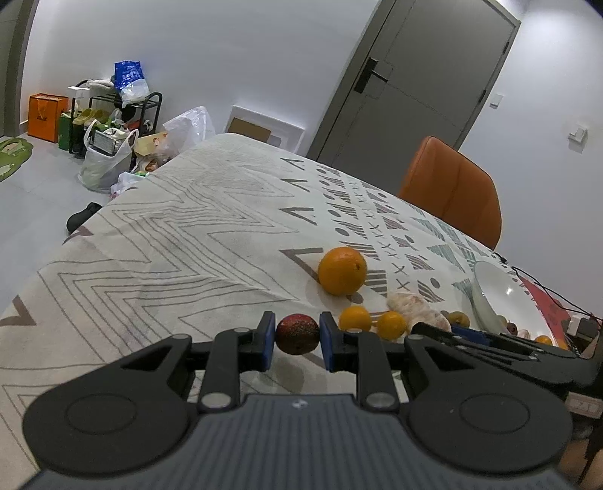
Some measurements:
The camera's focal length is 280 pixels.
Q: How wide is the orange located at (342, 267), for grasping purposes? [m]
A: 0.041m
Q: In terms of depth, which comes first from the camera: the yellow-green fruit located at (457, 317) or the small dark red round fruit located at (298, 334)?
A: The small dark red round fruit
Q: Along the viewing direction, how far away is the orange located at (342, 267)? [m]
A: 0.225m
